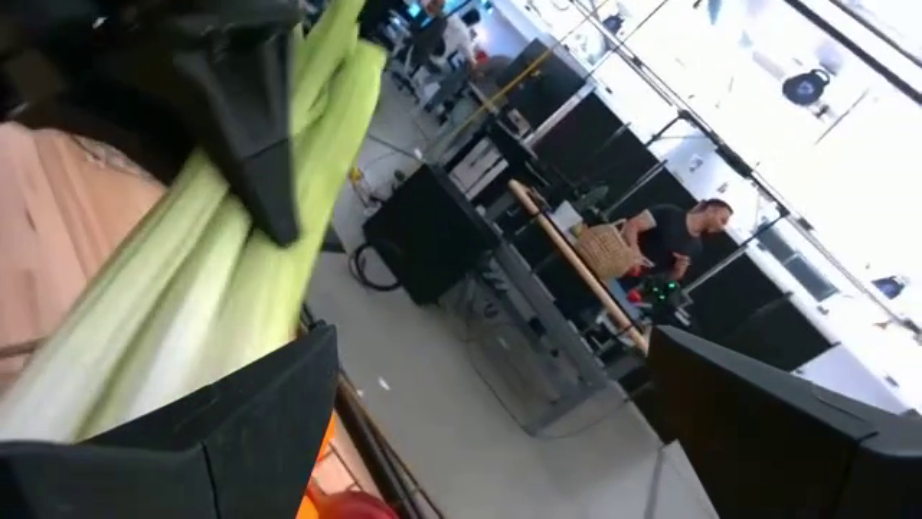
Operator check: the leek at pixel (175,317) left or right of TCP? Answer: Left
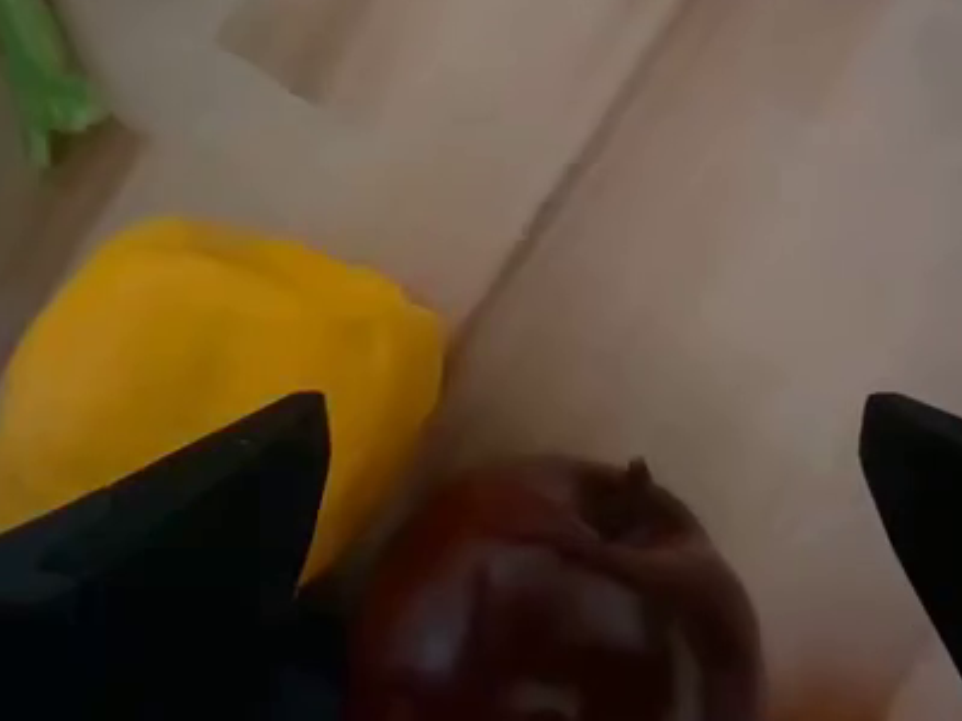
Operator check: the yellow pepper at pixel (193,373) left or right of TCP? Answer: Left
